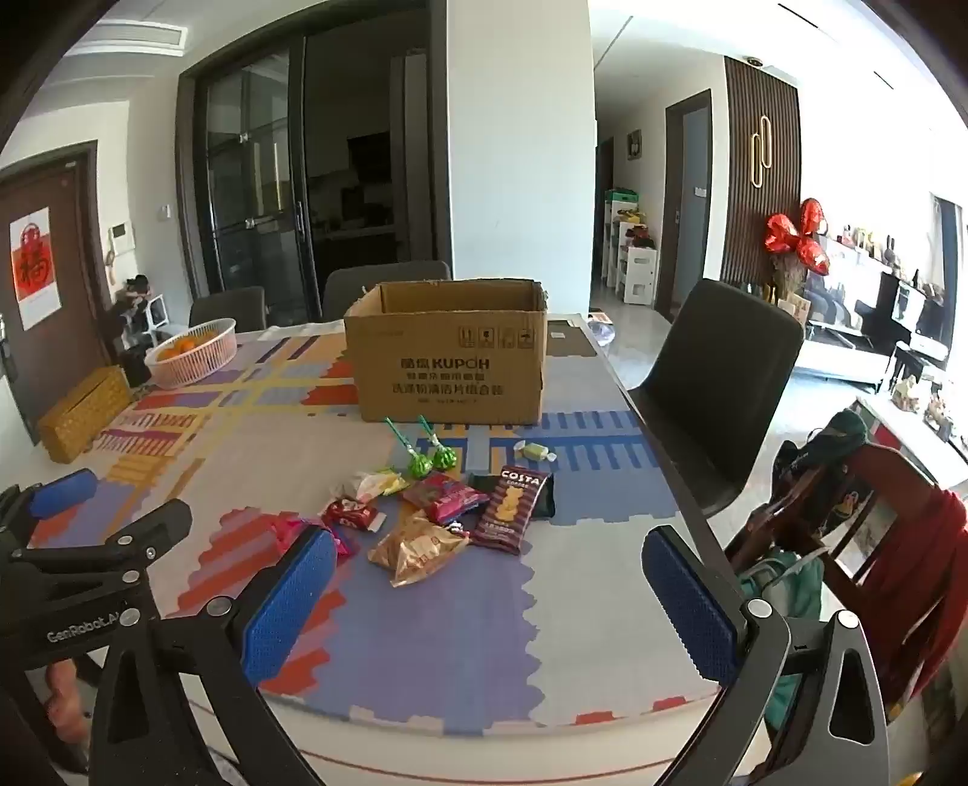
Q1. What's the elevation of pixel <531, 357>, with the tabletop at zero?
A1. 9.8 centimeters.

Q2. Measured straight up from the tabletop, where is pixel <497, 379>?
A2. 6.8 centimeters.

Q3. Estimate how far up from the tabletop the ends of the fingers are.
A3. 16.4 centimeters.

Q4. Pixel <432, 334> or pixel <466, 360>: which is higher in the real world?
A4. Pixel <432, 334>.

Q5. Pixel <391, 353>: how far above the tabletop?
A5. 10.3 centimeters.

